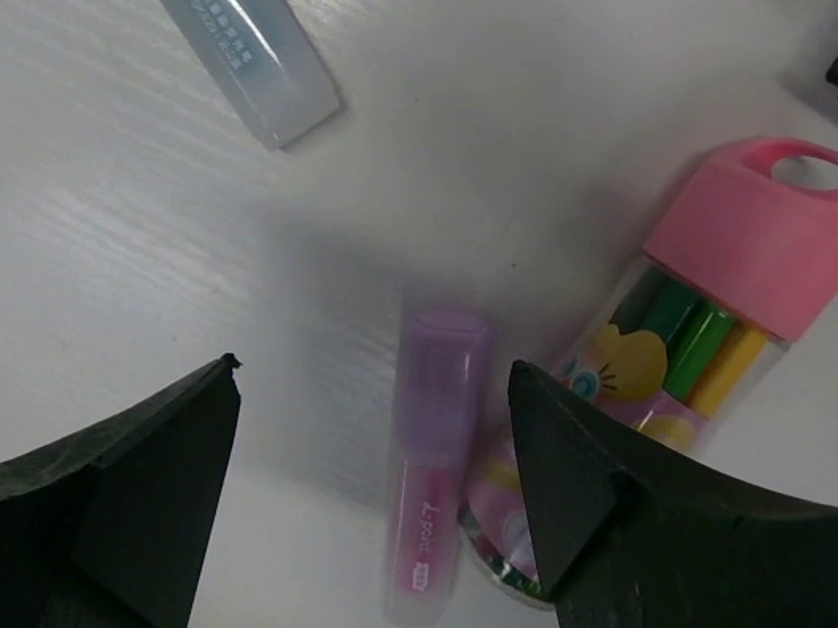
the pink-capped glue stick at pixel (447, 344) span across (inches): 1
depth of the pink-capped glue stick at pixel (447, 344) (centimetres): 17
